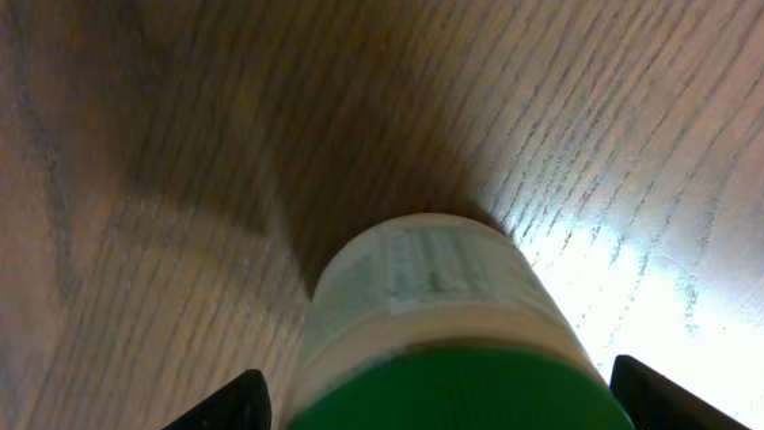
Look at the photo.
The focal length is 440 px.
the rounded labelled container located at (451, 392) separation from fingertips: 3.8 cm.
